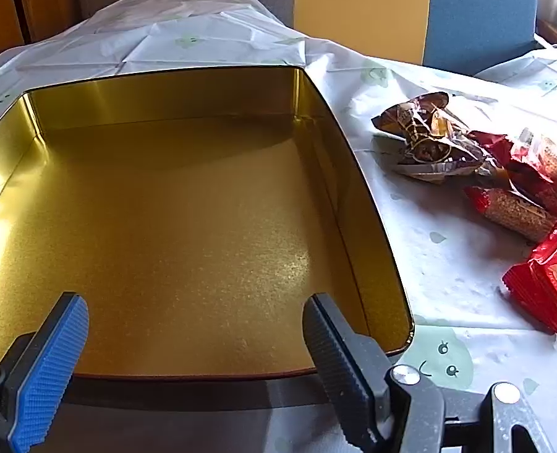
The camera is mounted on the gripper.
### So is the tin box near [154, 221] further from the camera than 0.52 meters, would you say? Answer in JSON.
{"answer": false}

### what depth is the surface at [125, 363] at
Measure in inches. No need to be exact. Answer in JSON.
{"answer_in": 7}

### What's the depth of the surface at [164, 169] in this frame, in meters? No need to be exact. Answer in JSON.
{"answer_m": 0.29}

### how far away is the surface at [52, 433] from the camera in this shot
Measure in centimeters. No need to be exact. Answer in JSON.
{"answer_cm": 15}

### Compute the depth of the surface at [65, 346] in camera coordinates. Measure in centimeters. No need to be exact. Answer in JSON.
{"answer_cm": 9}

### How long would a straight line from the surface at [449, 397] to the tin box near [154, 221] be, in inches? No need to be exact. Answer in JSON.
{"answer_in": 9}

